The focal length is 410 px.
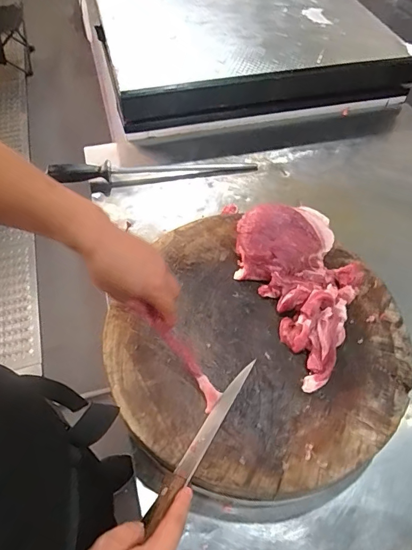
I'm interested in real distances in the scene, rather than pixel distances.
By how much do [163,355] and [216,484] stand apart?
154mm

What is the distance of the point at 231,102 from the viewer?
2.675ft

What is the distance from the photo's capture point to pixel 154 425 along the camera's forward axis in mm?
458

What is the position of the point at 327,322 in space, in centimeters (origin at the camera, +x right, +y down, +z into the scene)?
(14.3, 5.6, 48.7)

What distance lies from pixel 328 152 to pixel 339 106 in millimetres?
131

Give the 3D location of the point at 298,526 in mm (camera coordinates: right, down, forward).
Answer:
(103, 279, 460)

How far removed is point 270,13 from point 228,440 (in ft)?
2.954

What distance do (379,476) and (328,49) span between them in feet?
2.696

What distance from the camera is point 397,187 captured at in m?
0.753

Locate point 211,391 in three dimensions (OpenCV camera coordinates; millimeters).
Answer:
(6, 133, 472)

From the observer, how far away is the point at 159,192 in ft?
2.504

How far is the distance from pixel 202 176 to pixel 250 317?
1.132 feet

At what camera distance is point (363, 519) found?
46.4 centimetres

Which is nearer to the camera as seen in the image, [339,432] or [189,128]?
[339,432]

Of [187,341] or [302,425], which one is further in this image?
[187,341]

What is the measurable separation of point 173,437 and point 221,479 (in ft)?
0.216

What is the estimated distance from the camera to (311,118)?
0.861 meters

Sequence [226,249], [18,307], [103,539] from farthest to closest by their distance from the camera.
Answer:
[18,307]
[226,249]
[103,539]

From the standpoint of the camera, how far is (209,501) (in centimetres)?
46.9

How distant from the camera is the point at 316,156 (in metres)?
0.803

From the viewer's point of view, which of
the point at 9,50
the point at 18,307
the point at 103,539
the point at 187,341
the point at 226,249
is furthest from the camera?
the point at 9,50

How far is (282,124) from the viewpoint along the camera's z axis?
33.85 inches

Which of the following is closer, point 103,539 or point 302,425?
point 103,539
